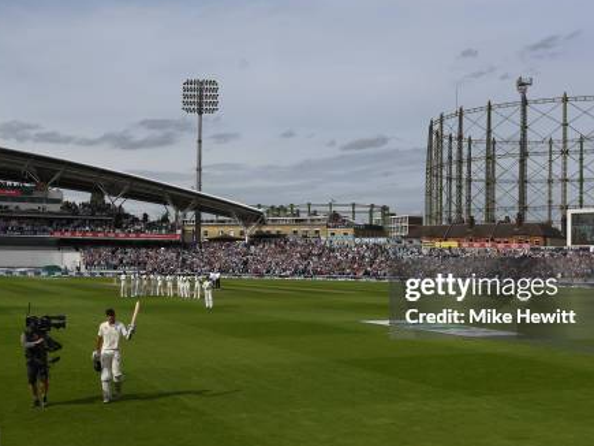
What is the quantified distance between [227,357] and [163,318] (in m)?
12.3

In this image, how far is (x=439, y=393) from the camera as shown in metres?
15.5

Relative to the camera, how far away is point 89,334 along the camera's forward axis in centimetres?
2600

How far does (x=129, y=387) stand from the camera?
1601cm

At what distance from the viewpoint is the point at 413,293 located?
31.9 meters

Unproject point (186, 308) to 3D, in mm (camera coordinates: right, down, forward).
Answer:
(-5321, 4112, 37578)

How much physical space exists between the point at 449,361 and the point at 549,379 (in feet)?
10.4

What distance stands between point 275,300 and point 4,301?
1468 cm

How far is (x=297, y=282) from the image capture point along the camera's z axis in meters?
73.6

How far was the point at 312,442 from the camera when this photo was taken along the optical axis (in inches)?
450

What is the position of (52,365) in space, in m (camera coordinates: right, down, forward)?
(-5.82, 3.40, 18.68)

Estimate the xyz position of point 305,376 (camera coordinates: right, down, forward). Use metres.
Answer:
(0.18, 3.43, 17.37)

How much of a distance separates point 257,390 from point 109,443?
189 inches

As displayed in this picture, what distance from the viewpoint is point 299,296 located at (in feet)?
163

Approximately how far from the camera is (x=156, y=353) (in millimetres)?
21132

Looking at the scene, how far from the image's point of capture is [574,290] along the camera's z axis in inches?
2460

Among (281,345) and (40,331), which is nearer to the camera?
(40,331)

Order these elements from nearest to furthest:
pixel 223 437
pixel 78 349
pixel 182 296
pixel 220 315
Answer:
pixel 223 437 → pixel 78 349 → pixel 220 315 → pixel 182 296

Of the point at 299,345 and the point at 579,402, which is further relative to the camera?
the point at 299,345

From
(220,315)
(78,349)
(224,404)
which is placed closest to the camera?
(224,404)

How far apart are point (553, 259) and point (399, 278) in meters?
16.2

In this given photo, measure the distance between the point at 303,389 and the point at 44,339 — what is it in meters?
5.22
